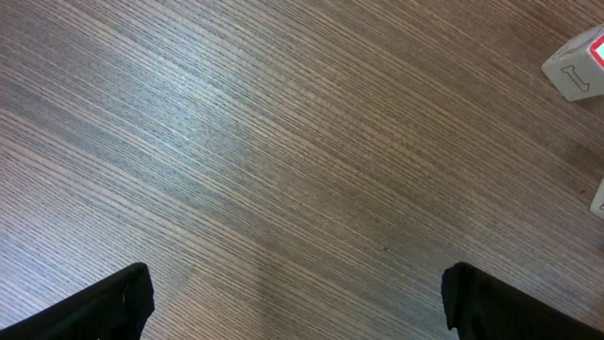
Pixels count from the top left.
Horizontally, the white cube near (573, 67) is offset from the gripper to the right.
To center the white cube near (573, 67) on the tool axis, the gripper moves 15.7 centimetres right and 4.9 centimetres up.
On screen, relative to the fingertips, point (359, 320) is lower.
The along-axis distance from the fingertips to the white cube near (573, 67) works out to 11.3 centimetres.
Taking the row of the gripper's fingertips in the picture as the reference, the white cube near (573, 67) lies above it.
